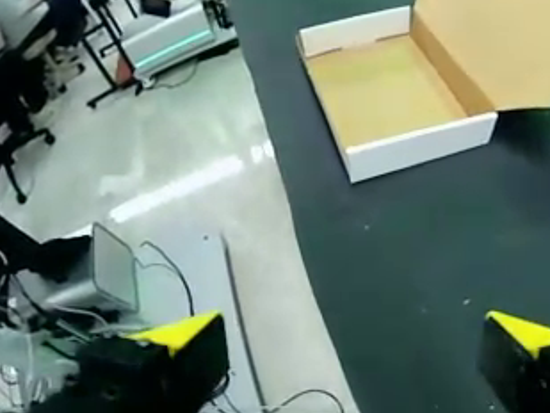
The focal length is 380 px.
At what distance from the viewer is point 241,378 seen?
919 millimetres

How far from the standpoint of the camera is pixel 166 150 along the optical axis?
1545 mm

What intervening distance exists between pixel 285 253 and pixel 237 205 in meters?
0.261

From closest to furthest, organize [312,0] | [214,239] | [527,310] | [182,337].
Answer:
[182,337] < [527,310] < [312,0] < [214,239]

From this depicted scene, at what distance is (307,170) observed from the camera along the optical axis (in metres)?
0.354

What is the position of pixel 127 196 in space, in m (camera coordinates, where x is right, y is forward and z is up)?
(-0.621, 1.475, 0.030)

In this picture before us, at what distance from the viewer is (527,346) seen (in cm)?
7.2

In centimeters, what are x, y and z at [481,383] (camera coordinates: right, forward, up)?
(14.2, 22.0, -13.4)

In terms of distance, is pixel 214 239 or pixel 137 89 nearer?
pixel 214 239

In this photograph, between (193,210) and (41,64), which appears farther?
(41,64)

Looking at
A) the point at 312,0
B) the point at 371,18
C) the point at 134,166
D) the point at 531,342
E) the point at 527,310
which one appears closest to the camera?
the point at 531,342

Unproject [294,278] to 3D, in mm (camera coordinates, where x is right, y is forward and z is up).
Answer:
(55, 1100, -215)

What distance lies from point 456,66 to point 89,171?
1.711 meters

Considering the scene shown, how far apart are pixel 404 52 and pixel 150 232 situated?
117.0 centimetres

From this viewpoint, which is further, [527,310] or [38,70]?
[38,70]

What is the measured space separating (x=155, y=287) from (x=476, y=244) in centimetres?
102.4

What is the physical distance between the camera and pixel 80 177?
164.9 cm

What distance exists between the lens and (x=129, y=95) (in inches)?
73.51

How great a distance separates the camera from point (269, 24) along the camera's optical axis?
50.4cm

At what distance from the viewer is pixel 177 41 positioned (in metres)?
1.635

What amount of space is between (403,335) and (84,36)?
2.011 meters

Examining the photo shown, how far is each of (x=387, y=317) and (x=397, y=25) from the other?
0.338 meters

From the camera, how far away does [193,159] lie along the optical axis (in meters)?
1.472
